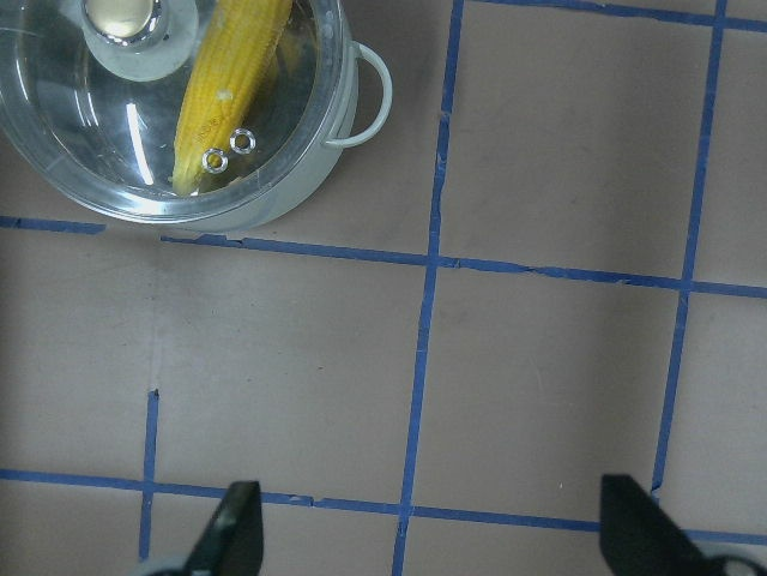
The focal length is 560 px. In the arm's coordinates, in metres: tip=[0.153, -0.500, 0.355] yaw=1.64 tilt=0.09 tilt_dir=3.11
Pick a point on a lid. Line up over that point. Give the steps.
Lid: pixel (94, 78)
Where the gripper would land: (397, 344)
Gap right in the picture ≈ -0.226 m
Gap up in the picture ≈ 0.215 m
Picture right, in the arm's axes = (cos(yaw), sin(yaw)) = (cos(1.64), sin(1.64)) = (-0.069, 0.998)
Picture up, in the arm's axes = (-sin(yaw), cos(yaw)) = (-0.998, -0.069)
Move = gap right × picture right + gap up × picture up = -0.226 × (-0.069, 0.998) + 0.215 × (-0.998, -0.069) = (-0.199, -0.240) m
New position = tip + move = (0.153, -0.500) + (-0.199, -0.240) = (-0.046, -0.740) m
Distance to move = √((-0.199)² + (-0.240)²) = 0.312 m
Lined up before moving (within 0.02 m)? 0.312 ≥ 0.02, so no
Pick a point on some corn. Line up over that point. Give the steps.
Corn: pixel (235, 54)
Where the gripper would land: (397, 344)
Gap right in the picture ≈ -0.115 m
Gap up in the picture ≈ 0.224 m
Picture right, in the arm's axes = (cos(yaw), sin(yaw)) = (cos(1.64), sin(1.64)) = (-0.069, 0.998)
Picture up, in the arm's axes = (-sin(yaw), cos(yaw)) = (-0.998, -0.069)
Move = gap right × picture right + gap up × picture up = -0.115 × (-0.069, 0.998) + 0.224 × (-0.998, -0.069) = (-0.216, -0.130) m
New position = tip + move = (0.153, -0.500) + (-0.216, -0.130) = (-0.063, -0.630) m
Distance to move = √((-0.216)² + (-0.130)²) = 0.252 m
Lined up before moving (within 0.02 m)? 0.252 ≥ 0.02, so no
